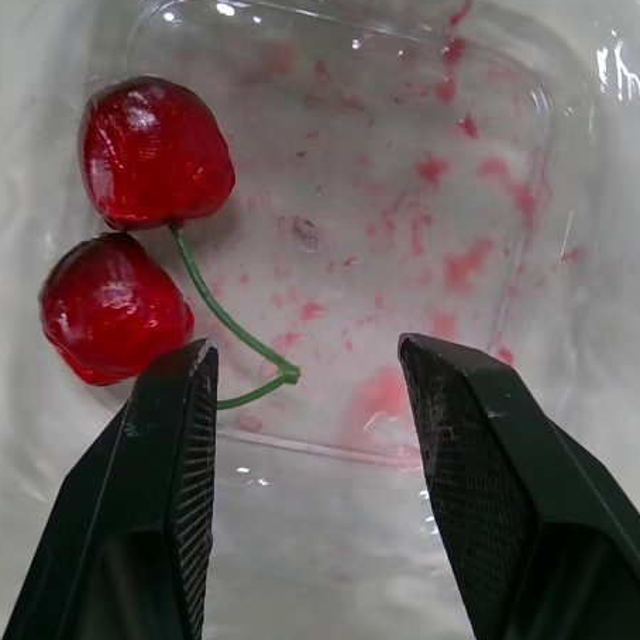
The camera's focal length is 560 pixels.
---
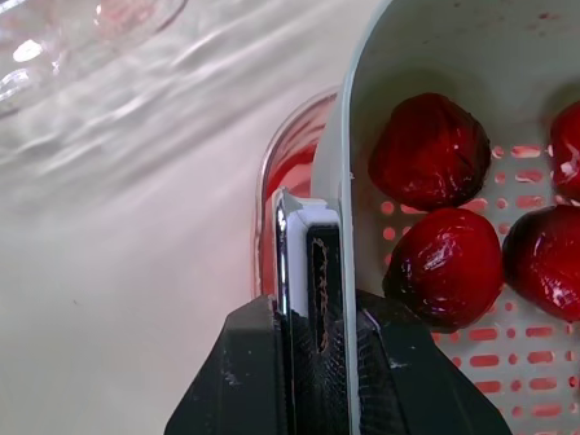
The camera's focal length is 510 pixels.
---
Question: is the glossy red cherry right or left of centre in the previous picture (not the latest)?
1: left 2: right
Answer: 1

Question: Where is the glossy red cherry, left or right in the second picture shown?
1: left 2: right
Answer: 2

